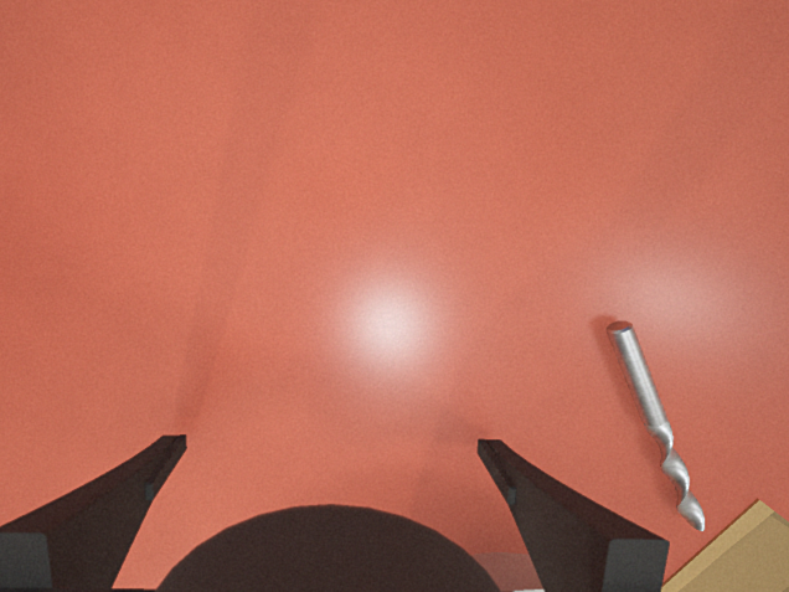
**Question:** Compute the up-down displacement of the drill bit from the gripper's pointing axis in the gripper frame. A rough figure will do.
**Answer:** Viewed through the wrist-mounted camera, the drill bit is displaced vertically from the gripper's boresight by 11 mm up.

**Question:** Compute the up-down displacement of point [161, 549] from the gripper's pointing axis in the gripper frame. A rough figure will do.
**Answer:** Viewed through the wrist-mounted camera, point [161, 549] is displaced vertically from the gripper's boresight by 44 mm down.

**Question:** Compute the up-down displacement of point [150, 549] from the gripper's pointing axis in the gripper frame. A rough figure will do.
**Answer:** Viewed through the wrist-mounted camera, point [150, 549] is displaced vertically from the gripper's boresight by 44 mm down.

**Question:** How far ahead, along the approach direction, is point [161, 549] from the gripper fingers? A rough figure will do.
**Answer:** The forward distance from the fingertips along the tool axis to point [161, 549] is 6 mm.

